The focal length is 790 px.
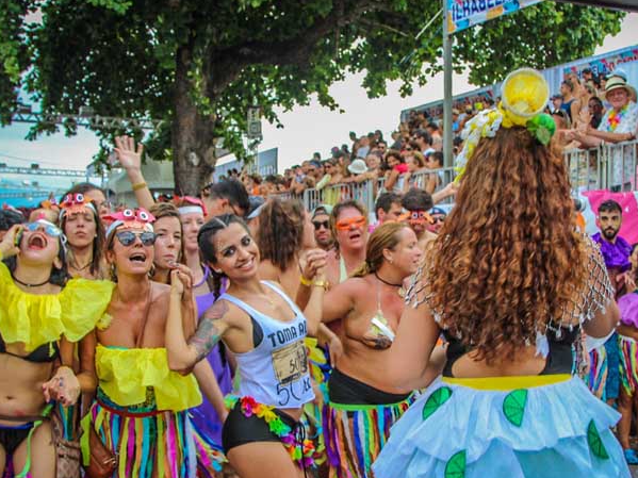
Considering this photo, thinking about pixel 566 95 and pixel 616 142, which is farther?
pixel 566 95

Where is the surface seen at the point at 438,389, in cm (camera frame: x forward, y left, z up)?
(245, -37, -47)

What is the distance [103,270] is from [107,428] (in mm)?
903

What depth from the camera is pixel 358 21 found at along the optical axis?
17.1 meters

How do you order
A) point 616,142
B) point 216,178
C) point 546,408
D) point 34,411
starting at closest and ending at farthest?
point 546,408 → point 34,411 → point 616,142 → point 216,178

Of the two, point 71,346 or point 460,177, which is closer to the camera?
point 460,177

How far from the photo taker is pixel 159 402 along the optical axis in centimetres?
392

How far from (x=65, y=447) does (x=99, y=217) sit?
135 centimetres

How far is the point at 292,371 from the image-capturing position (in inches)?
144

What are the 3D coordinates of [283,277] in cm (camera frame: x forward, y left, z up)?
(497, 22, -24)

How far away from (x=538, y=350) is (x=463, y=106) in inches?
522

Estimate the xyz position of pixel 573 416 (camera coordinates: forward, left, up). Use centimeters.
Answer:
(230, -75, -53)

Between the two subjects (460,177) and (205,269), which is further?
(205,269)

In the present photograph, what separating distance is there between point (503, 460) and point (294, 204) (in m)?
2.97

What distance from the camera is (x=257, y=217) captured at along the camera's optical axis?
5.07 m

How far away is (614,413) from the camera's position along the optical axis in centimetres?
243

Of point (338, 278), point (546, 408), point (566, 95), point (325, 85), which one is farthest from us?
point (325, 85)

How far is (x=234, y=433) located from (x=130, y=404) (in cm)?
69

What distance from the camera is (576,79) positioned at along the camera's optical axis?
10.8m

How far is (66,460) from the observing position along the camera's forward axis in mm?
3885

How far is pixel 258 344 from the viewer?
3.55 m

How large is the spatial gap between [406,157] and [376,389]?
697cm

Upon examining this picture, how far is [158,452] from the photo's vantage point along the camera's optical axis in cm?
395
